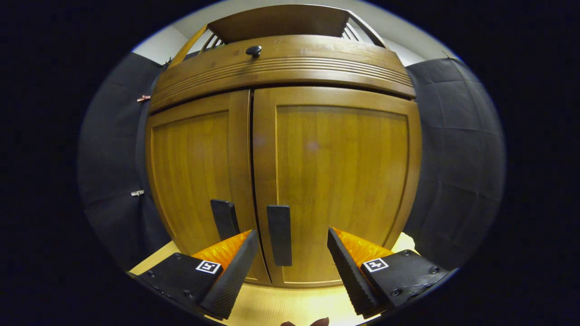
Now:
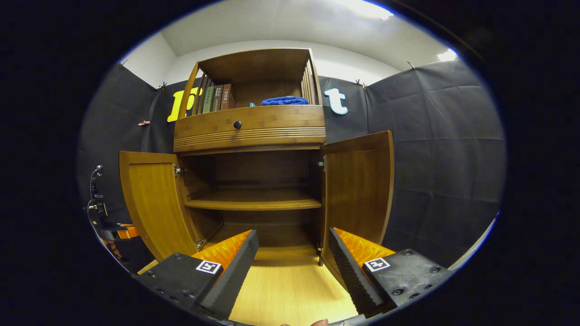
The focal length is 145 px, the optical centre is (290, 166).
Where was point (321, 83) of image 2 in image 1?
hidden
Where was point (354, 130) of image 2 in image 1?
hidden
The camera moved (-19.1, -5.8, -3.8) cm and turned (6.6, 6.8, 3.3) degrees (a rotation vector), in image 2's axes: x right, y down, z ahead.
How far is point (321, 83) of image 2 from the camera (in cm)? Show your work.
In image 1: hidden, so can't triangulate
Depth by eye ≈ 112.4 cm
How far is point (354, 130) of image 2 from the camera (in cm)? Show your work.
In image 1: hidden, so can't triangulate
Depth by eye ≈ 115.5 cm
